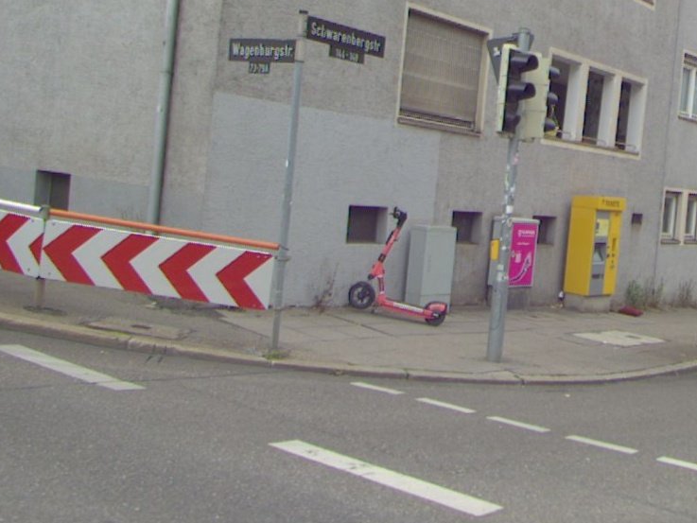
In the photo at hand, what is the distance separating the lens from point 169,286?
28.5 ft

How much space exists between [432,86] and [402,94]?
0.71m

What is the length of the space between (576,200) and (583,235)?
55 cm

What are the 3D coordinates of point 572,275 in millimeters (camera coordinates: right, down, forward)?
(3612, 247, 14801)

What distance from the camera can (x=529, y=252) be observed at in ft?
44.6

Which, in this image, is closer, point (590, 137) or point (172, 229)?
point (172, 229)

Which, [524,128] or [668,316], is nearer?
[524,128]

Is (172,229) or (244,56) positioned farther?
(172,229)

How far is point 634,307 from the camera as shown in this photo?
1672 centimetres

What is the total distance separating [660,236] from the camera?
57.8 ft

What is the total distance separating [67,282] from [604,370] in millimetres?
5386

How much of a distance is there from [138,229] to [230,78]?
6.29 feet

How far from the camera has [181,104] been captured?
33.5ft

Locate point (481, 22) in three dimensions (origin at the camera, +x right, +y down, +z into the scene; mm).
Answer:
(1833, -3187, 12696)

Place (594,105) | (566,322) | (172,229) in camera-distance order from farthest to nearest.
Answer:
(594,105)
(566,322)
(172,229)

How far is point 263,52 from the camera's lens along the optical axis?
342 inches

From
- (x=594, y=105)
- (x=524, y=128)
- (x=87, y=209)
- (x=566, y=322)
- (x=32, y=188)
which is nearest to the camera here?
(x=524, y=128)

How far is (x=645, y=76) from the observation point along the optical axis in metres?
16.2

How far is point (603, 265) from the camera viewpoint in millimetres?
14816

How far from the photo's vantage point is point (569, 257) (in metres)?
14.8

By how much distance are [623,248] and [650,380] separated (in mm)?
6851

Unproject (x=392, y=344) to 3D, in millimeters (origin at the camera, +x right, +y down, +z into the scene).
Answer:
(484, 836, 9964)

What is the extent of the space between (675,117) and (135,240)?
40.6ft
